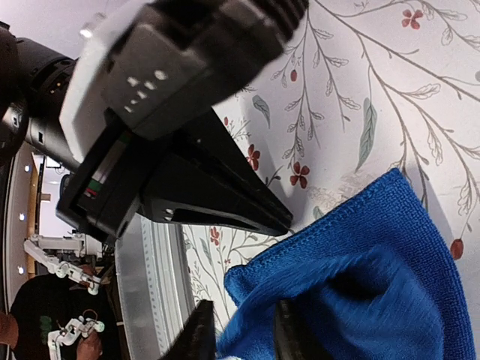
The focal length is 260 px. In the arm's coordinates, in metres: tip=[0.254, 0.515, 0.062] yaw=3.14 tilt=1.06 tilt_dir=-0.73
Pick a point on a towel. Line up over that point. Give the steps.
Towel: pixel (352, 292)
Spot straight below the gripper: (244, 309)
Error right in the image ≈ 0.023 m
Error up in the image ≈ 0.000 m
Image right, in the arm's axes = (cos(yaw), sin(yaw)) = (cos(3.14), sin(3.14)) = (-1.000, 0.002)
Image up, in the arm's axes = (-sin(yaw), cos(yaw)) = (-0.002, -1.000)
Move = error right × image right + error up × image up = 0.023 × (-1.000, 0.002) + 0.000 × (-0.002, -1.000) = (-0.023, 0.000) m
Goal = tip + move = (0.254, 0.515) + (-0.023, 0.000) = (0.231, 0.515) m
Distance to move = √((-0.023)² + 0.000²) = 0.023 m
Lined up before moving (within 0.02 m)? 0.023 ≥ 0.02, so no
